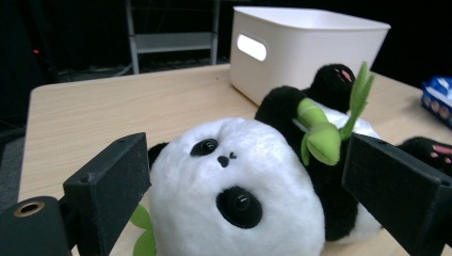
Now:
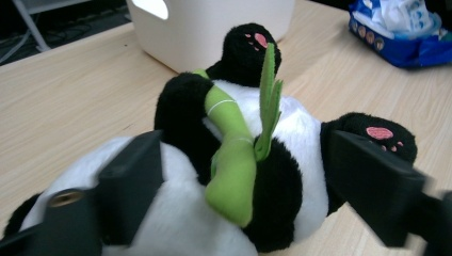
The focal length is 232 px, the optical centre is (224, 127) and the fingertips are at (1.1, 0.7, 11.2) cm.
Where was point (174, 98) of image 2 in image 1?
[278, 97]
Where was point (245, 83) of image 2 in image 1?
[328, 105]
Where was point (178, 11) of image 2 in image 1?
[276, 55]
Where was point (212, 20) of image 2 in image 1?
[301, 65]
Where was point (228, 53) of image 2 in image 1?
[319, 80]
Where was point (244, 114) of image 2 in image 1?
[328, 118]
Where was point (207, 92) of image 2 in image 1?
[301, 100]
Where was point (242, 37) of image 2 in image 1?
[332, 70]
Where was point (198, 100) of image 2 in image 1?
[294, 103]
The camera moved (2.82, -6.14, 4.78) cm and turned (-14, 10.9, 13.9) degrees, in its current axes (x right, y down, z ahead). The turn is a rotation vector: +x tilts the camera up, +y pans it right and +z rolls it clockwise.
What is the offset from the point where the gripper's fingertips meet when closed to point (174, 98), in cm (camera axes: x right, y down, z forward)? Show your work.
Match in image 1: (278, 97)
Lens distortion: small
Without the rotation = (278, 97) rotated by (14, -10.9, -13.9) degrees = (219, 30)
Disparity in y = 30 − 98 = -68 px
Pixels from centre = 30 − 127 = -97 px
Depth = (focal length × move down − pixels from centre × move ahead) / disparity = (232 × (-6.14) − (-97) × 4.78) / (-68) = (-1424.48 − (-463.66)) / (-68) = -960.82 / (-68) = 14.1 cm
Right of the camera = (x − centre x) × depth / focal length = (174 − 224) × 14.1 / 232 = -3.0 cm
Down from the camera = (y − centre y) × depth / focal length = (98 − 127) × 14.1 / 232 = -1.8 cm
Offset = (right, down, depth) − fingertips = (-3.0, -1.8, 14.1) − (1.1, 0.7, 11.2) = (-4.1, -2.5, 2.9) cm
Is that point where the fingertips would close? no
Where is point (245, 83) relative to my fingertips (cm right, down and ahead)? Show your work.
Match in image 1: (328, 105)
Lens distortion: small
Without the rotation = (328, 105) rotated by (14, -10.9, -13.9) degrees = (269, 29)
Disparity in y = 29 − 83 = -54 px
Pixels from centre = 29 − 127 = -98 px
Depth = (focal length × move down − pixels from centre × move ahead) / disparity = (232 × (-6.14) − (-98) × 4.78) / (-54) = (-1424.48 − (-468.44)) / (-54) = -956.04 / (-54) = 17.7 cm
Right of the camera = (x − centre x) × depth / focal length = (245 − 224) × 17.7 / 232 = 1.6 cm
Down from the camera = (y − centre y) × depth / focal length = (83 − 127) × 17.7 / 232 = -3.4 cm
Offset = (right, down, depth) − fingertips = (1.6, -3.4, 17.7) − (1.1, 0.7, 11.2) = (0.5, -4.1, 6.5) cm
Is that point where the fingertips would close? no
